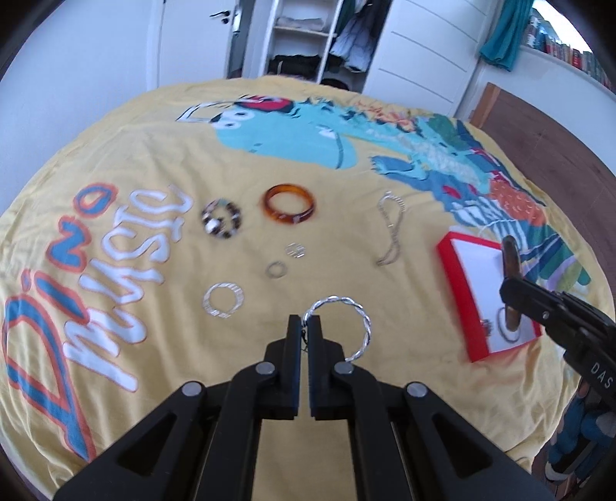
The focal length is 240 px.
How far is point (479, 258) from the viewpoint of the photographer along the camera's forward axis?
36.8 centimetres

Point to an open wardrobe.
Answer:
[303,39]

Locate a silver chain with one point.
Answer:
(391, 231)

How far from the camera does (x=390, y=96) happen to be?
3.973 ft

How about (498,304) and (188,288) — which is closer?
(188,288)

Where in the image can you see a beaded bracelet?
(221,220)

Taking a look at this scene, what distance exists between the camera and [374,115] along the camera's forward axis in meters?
0.777

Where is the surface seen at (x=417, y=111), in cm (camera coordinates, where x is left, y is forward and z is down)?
(-59.4, 96.5, -78.6)

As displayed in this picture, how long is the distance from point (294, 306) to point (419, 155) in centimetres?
61.5

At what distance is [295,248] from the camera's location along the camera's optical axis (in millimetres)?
295

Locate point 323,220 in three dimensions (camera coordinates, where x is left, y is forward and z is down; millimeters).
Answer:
(-27, 334, -56)

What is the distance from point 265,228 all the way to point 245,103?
551 mm

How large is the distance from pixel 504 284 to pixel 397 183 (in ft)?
1.262

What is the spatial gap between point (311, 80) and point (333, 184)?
1.361 metres

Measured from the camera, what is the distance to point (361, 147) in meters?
0.527

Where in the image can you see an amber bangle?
[289, 204]

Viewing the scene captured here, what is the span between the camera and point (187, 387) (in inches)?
2.52

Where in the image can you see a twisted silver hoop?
(355, 323)

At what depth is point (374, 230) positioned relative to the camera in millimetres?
347

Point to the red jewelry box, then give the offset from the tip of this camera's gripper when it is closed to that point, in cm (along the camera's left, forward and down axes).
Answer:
(450,265), offset (-22.2, 18.1, -2.6)

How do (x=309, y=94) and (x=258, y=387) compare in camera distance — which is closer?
(x=258, y=387)

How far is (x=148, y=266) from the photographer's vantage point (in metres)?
0.220

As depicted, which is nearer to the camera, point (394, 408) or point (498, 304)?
point (394, 408)
